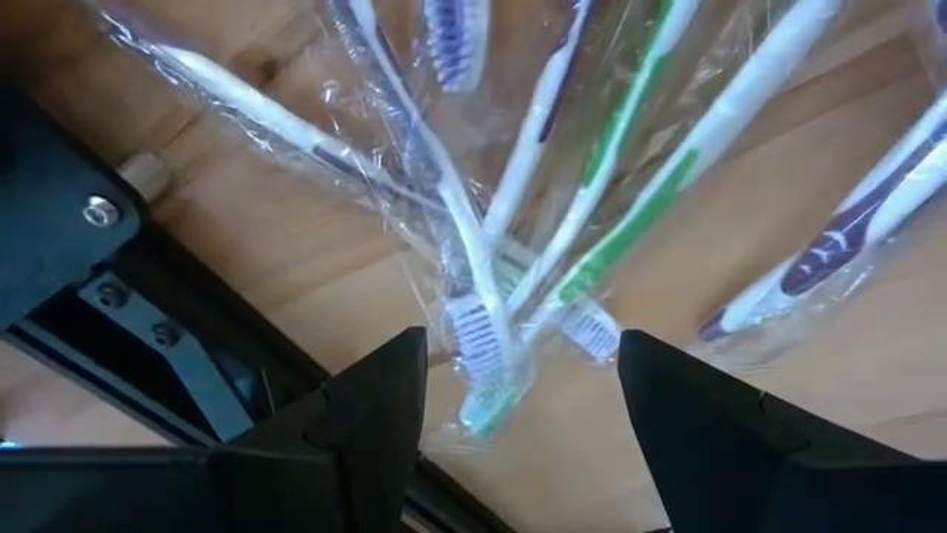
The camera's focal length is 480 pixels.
If the arm carries something sideways from the black frame rail located at [179, 363] to the green-handled toothbrush located at [639, 221], which direction does it move across the picture, right or left?
[A] left [B] right
B
Which side of the green-handled toothbrush located at [639, 221] would you tap to send it away from the middle of the picture, left or right?
[A] left [B] right
A
Once the picture is rotated 180 degrees, which would have the larger top-origin y pixel value, the green-handled toothbrush located at [639, 221] or the black frame rail located at [179, 363]?
[A] the black frame rail [B] the green-handled toothbrush
B
